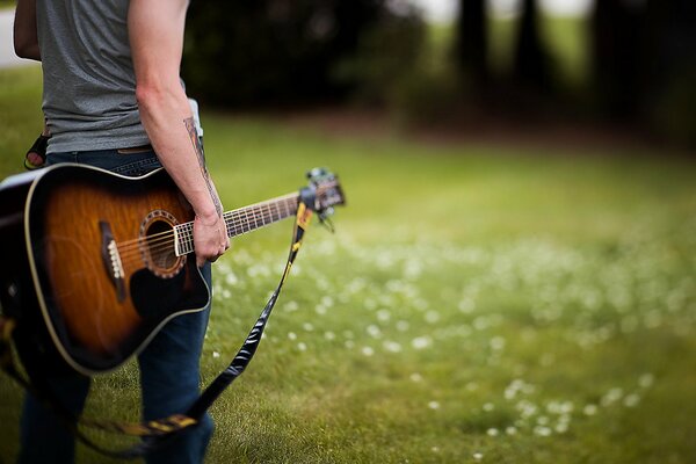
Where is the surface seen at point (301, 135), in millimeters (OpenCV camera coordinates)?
(-630, -1300, 11734)

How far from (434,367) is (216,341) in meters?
2.27

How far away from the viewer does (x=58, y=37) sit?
2.78 meters

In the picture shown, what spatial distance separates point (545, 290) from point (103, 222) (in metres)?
5.55

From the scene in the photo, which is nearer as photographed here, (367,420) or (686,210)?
(367,420)

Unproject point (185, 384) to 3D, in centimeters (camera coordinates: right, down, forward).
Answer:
(-52, 49, 279)

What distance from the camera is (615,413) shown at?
18.2ft

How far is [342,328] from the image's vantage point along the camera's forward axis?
4.67 meters

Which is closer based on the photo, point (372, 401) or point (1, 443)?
point (1, 443)

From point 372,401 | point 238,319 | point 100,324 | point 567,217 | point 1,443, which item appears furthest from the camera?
point 567,217

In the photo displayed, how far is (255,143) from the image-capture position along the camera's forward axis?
8789 mm

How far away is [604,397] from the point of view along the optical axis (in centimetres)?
576

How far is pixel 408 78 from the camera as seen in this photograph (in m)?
14.0

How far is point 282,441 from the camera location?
330 centimetres

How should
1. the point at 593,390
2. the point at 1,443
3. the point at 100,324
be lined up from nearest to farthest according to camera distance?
the point at 100,324 < the point at 1,443 < the point at 593,390

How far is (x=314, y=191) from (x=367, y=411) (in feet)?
3.60

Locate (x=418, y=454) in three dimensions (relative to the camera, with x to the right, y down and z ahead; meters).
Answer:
(0.32, 1.01, 3.96)

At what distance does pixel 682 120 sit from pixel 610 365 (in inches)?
331

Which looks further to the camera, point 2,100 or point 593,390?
point 593,390

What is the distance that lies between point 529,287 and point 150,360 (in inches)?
207

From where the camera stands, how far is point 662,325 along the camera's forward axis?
23.9 ft

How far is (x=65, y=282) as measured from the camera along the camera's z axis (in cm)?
244

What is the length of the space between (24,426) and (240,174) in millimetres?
3192
